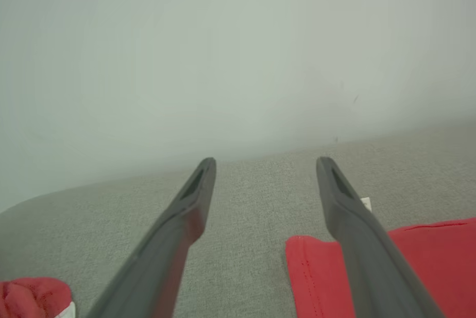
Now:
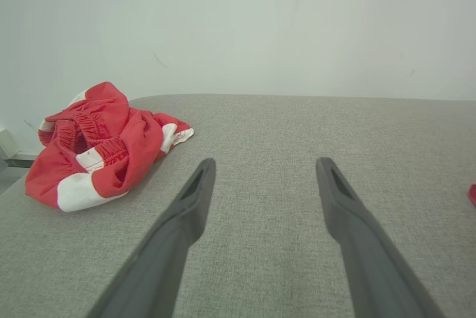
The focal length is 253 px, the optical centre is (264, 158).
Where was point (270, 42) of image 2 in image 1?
[183, 96]
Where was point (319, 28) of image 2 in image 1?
[240, 72]
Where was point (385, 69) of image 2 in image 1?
[322, 106]
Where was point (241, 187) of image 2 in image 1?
out of view
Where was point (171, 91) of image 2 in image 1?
[68, 170]
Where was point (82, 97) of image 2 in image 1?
out of view
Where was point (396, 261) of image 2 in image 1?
on the gripper
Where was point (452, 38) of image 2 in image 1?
[385, 65]
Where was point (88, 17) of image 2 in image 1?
out of view
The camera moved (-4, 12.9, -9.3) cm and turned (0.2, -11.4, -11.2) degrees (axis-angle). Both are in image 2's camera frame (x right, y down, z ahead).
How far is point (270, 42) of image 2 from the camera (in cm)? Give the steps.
In image 1: (183, 96)
Lens distortion: small
With the camera's turn undone = (183, 96) rotated by (-0.2, 11.4, 11.2) degrees = (248, 90)
Disparity in y = 90 - 42 = 48 px
Pixels from centre = 90 - 158 = -68 px
Depth = (focal length · move down - pixels from centre · move ahead) / disparity = (253 · 12.9 - (-68) · (-9.3)) / 48 = (3263.7 - 632.4) / 48 = 2631.3 / 48 = 54.8 cm
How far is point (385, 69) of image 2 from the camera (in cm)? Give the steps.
In image 1: (322, 106)
Lens distortion: small
With the camera's turn undone = (322, 106) rotated by (-0.2, 11.4, 11.2) degrees = (388, 121)
Disparity in y = 121 - 69 = 52 px
Pixels from centre = 121 - 158 = -37 px
Depth = (focal length · move down - pixels from centre · move ahead) / disparity = (253 · 12.9 - (-37) · (-9.3)) / 52 = (3263.7 - 344.1) / 52 = 2919.6 / 52 = 56.1 cm
